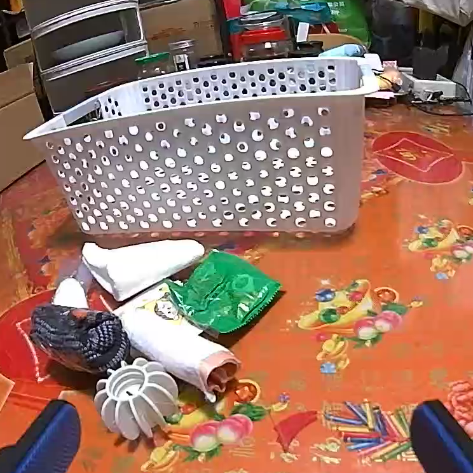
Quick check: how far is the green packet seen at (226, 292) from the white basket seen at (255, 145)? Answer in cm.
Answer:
About 10.4cm.
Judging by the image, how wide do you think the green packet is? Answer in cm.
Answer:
About 6.3cm.
